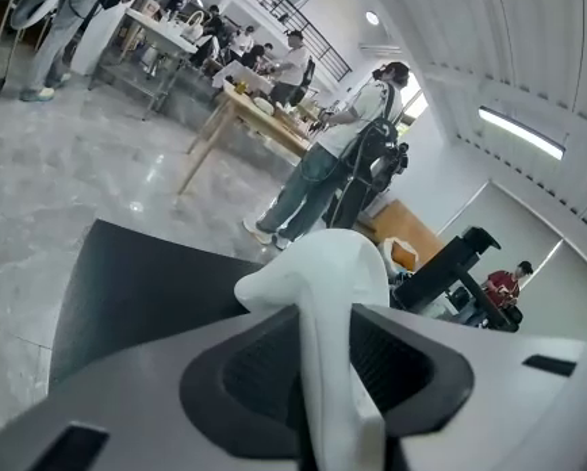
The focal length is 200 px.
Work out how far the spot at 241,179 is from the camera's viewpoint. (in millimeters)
Approximately 2143 mm.
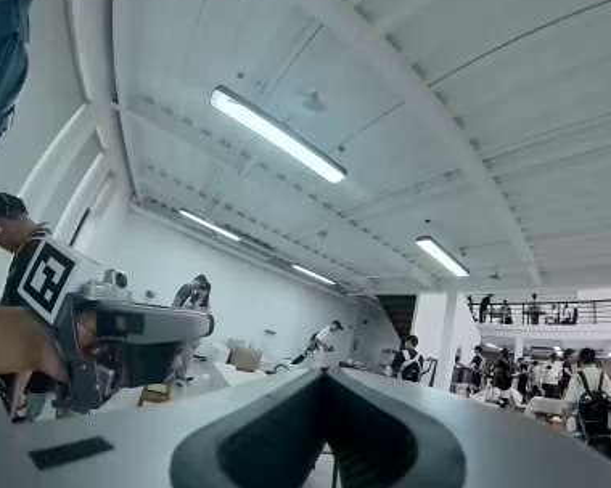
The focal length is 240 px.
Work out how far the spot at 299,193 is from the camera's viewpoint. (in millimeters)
Approximately 2918 mm.
